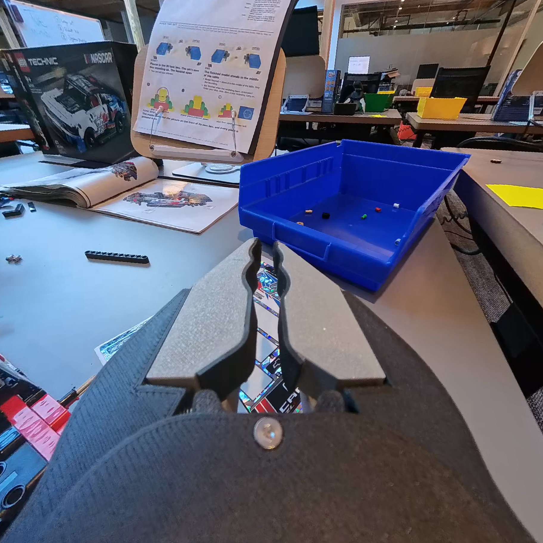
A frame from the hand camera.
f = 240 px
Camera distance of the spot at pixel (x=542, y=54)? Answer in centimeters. around 109.2 cm
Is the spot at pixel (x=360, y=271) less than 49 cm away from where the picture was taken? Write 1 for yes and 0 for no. 1
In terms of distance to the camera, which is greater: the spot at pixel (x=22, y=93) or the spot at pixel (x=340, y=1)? the spot at pixel (x=340, y=1)
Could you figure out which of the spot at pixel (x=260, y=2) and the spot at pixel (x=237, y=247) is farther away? the spot at pixel (x=260, y=2)
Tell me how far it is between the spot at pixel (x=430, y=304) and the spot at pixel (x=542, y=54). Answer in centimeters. around 168.9 cm
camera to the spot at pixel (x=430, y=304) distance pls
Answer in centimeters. around 25.5 cm
